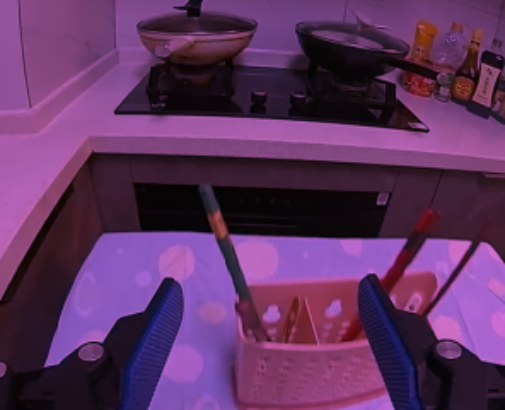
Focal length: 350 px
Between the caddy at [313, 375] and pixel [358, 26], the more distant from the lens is pixel [358, 26].
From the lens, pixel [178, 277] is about 0.461 meters away.
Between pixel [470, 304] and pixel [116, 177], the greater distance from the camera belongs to pixel [116, 177].
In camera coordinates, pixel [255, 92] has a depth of 0.784 meters.
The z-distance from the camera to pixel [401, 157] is 0.711 meters.
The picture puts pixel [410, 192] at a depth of 0.785 meters.
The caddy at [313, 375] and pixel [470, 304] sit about 0.322 meters from each other.
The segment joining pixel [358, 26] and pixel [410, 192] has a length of 0.452 meters.
